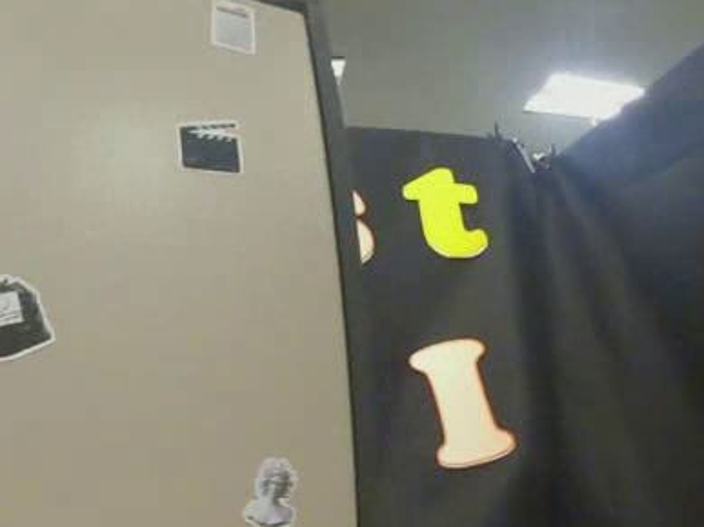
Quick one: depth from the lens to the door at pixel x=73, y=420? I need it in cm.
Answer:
Approximately 25.3 cm.
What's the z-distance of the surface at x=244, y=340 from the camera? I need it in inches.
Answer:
The surface at x=244, y=340 sits about 12.9 in away.
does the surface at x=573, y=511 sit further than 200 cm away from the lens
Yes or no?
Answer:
no
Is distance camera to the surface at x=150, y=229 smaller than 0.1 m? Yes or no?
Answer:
no
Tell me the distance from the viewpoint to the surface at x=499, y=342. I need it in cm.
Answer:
Estimated at 112.2 cm.
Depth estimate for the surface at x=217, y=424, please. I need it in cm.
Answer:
Roughly 30.3 cm.
